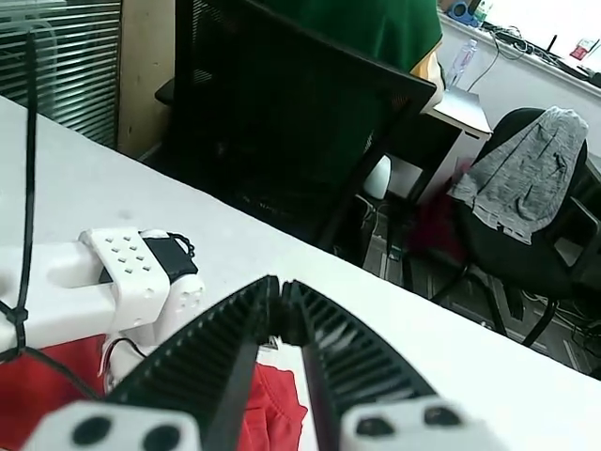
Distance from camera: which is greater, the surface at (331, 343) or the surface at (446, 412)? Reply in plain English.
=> The surface at (331, 343) sits farther back.
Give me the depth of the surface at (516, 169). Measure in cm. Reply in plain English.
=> Maybe 161 centimeters.
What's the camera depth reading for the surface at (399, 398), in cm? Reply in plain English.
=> 9 centimeters.
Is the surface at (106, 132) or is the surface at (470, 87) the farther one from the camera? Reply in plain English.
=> The surface at (470, 87), by depth.
